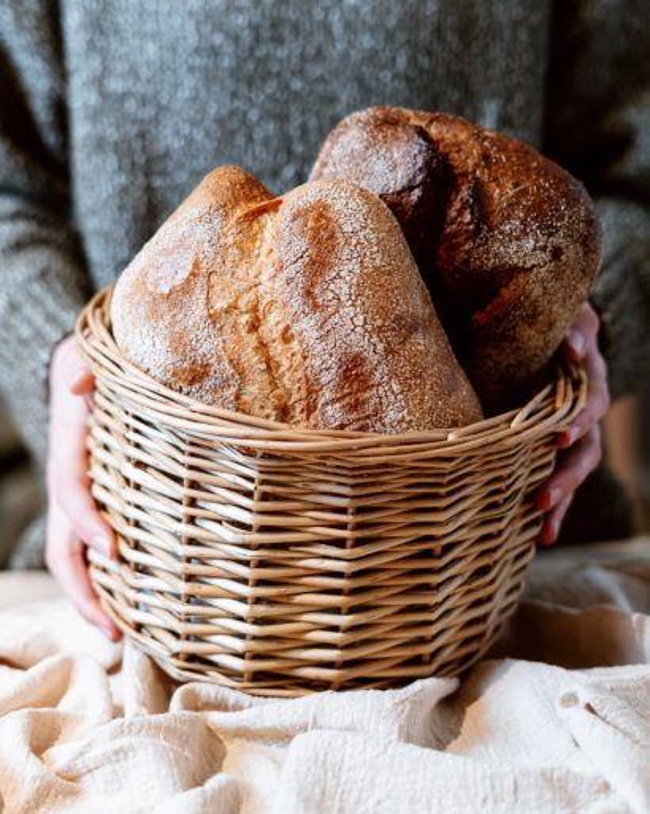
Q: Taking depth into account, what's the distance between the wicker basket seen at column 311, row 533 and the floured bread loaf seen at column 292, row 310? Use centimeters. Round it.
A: about 12 centimeters
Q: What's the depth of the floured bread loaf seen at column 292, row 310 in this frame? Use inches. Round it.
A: about 27 inches
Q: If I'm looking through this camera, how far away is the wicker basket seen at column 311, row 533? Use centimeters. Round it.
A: about 65 centimeters
